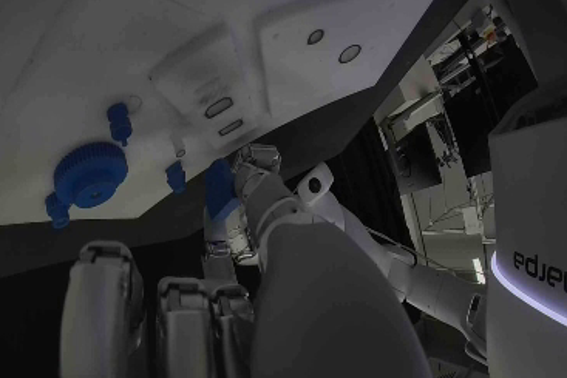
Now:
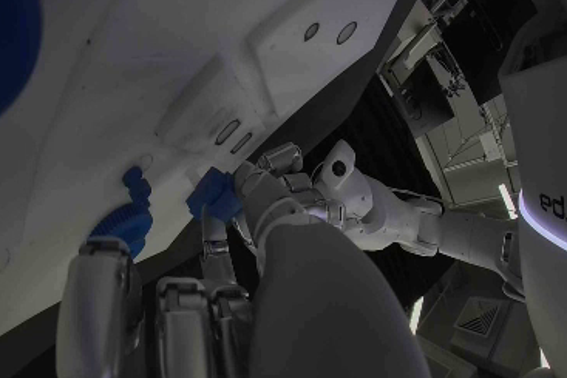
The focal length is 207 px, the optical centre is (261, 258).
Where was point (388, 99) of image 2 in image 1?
[382, 151]
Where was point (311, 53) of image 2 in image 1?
[312, 60]
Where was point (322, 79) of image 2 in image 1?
[320, 95]
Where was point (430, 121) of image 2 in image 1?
[418, 181]
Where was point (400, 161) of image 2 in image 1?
[383, 212]
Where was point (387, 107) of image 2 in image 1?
[379, 157]
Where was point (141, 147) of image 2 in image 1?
[133, 85]
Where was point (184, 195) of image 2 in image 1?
[165, 161]
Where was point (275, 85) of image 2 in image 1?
[273, 79]
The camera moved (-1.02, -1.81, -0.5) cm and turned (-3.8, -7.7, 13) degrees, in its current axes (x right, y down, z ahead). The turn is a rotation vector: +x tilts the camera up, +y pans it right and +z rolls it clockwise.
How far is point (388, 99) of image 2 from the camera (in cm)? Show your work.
Same point in image 1: (382, 151)
Lens distortion: too large to triangulate
Depth ≈ 109.9 cm
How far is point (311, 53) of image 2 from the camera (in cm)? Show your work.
Same point in image 1: (312, 60)
Lens distortion: too large to triangulate
Depth ≈ 12.6 cm
